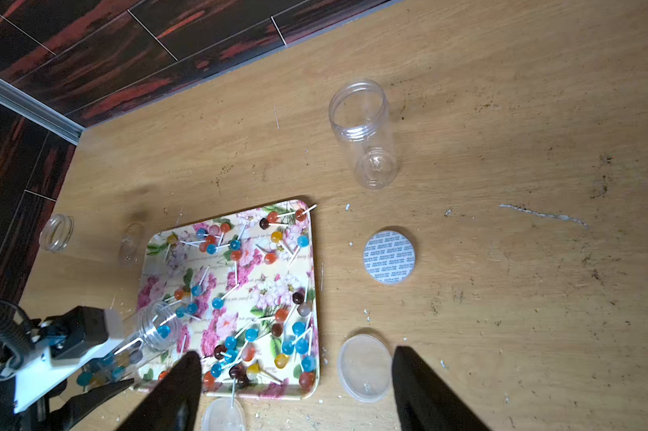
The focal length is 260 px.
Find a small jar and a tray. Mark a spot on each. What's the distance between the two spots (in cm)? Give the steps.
Small jar: pixel (359, 105), depth ≈ 24.0 cm
Tray: pixel (176, 265), depth ≈ 41.6 cm
Gap across the image ≈ 29.8 cm
Depth gap = 41.6 - 24.0 = 17.6 cm
Total distance = √(gap across the image² + depth gap²) = √(29.8² + 17.6²) = 34.6 cm
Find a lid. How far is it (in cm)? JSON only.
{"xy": [364, 365], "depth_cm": 26.6}
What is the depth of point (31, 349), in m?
0.236
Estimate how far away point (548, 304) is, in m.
0.225
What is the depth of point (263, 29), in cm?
48.3
